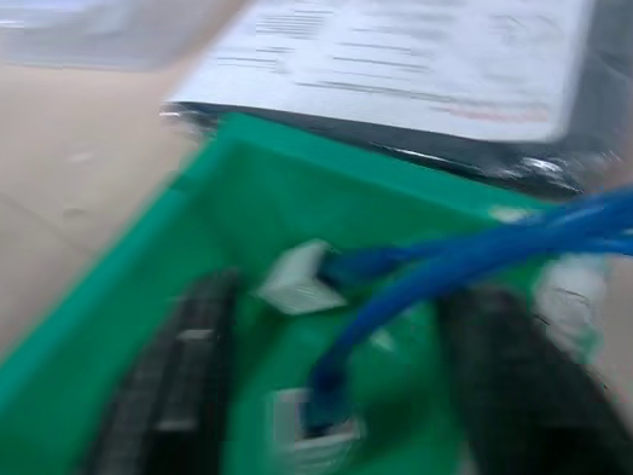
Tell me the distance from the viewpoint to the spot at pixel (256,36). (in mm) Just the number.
255

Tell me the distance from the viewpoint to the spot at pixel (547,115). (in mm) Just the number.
179

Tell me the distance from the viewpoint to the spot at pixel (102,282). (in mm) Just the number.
133

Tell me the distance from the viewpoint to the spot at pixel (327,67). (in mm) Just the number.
222

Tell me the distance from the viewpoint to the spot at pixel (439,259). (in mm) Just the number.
83

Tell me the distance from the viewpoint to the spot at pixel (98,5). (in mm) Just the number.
260

